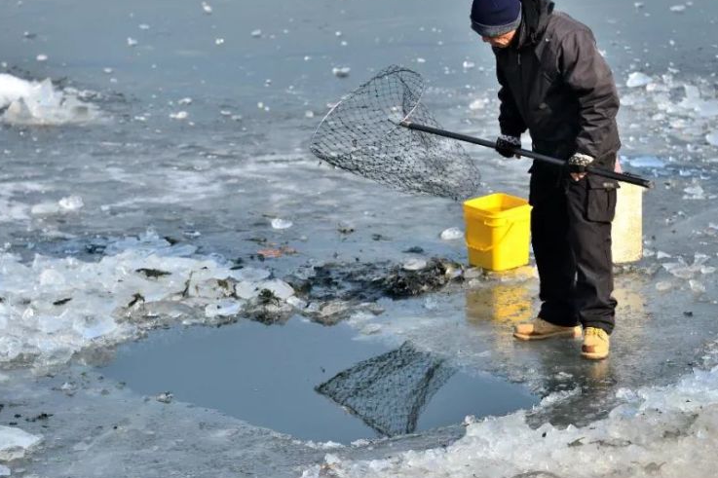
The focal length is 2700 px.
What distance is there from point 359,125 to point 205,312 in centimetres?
486

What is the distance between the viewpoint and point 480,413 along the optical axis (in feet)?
37.4

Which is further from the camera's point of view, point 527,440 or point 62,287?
point 62,287

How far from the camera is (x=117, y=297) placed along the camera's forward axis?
13501mm

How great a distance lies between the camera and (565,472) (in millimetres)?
10042

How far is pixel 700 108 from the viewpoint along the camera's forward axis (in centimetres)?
1945

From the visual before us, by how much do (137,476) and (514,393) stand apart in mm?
2023

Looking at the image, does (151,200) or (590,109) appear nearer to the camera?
(590,109)

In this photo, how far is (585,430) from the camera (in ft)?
34.8

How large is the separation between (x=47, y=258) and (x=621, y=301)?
3.25 metres

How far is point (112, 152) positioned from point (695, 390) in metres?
8.24

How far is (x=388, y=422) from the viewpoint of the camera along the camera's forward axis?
11.3 metres

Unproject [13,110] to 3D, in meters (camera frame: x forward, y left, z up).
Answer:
(19.88, 2.55, 0.95)

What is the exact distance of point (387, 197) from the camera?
1663 centimetres

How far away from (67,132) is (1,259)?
5081 mm

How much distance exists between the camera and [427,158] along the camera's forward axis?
1444 centimetres

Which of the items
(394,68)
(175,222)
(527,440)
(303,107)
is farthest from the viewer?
(303,107)

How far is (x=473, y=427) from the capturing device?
10703mm

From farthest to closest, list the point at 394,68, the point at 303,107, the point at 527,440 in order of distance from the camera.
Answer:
the point at 303,107, the point at 394,68, the point at 527,440

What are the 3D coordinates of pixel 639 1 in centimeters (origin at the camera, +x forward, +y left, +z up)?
(2538, -264, 224)

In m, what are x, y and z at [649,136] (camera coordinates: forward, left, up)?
(18.50, -1.99, 0.70)

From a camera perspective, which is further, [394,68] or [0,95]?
[0,95]

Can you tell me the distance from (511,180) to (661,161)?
107cm
